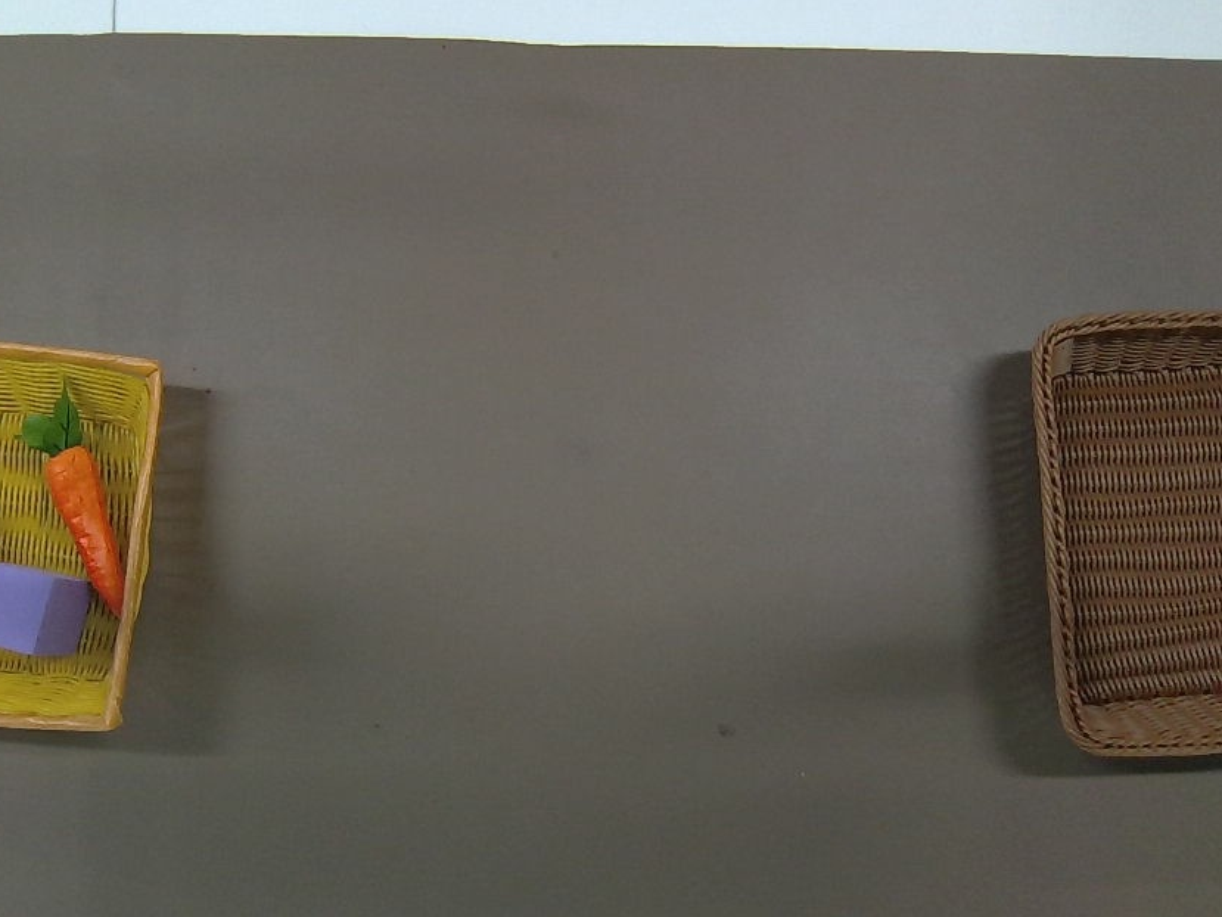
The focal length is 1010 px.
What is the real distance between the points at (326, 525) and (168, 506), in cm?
13.2
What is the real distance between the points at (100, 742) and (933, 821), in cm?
68.7
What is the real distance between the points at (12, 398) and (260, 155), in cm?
29.4
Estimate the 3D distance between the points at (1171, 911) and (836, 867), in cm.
27.2
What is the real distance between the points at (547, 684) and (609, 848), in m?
0.143
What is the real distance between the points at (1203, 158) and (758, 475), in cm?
48.4
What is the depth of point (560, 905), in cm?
82.3
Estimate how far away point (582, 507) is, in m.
0.850
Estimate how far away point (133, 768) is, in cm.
82.7
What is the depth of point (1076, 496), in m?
0.840
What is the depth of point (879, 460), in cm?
85.6
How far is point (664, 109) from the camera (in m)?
0.881
